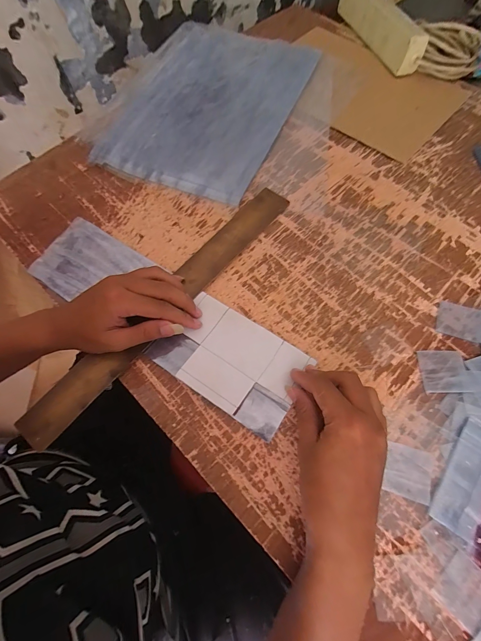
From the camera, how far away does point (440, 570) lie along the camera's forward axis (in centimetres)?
24.6

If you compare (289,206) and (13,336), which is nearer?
(13,336)

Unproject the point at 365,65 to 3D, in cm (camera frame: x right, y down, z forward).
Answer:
(23.5, -47.5, 55.1)

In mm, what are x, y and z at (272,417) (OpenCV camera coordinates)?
(35, 104, 305)

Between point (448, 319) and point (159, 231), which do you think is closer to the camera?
point (448, 319)

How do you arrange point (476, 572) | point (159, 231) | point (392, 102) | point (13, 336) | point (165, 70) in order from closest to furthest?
1. point (476, 572)
2. point (13, 336)
3. point (159, 231)
4. point (392, 102)
5. point (165, 70)

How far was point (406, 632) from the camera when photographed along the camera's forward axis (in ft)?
0.761

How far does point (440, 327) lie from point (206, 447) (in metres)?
0.305

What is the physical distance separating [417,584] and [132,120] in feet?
2.339

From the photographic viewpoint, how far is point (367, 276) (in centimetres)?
37.2

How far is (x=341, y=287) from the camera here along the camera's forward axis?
367 millimetres

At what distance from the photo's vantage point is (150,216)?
0.433 meters

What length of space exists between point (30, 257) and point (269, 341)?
14.34 inches

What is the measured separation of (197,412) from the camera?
12.56 inches

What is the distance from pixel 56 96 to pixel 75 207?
0.573 metres

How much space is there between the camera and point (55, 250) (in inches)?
16.53

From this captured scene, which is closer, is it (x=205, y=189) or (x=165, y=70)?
(x=205, y=189)

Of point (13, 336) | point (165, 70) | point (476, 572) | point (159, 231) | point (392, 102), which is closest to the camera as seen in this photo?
point (476, 572)

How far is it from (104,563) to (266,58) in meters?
0.787

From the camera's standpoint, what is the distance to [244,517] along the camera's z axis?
0.276m

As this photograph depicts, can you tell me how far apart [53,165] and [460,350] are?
643mm

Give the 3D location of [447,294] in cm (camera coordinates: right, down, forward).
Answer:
(26.0, -3.2, 35.6)

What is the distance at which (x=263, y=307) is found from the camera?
362 mm
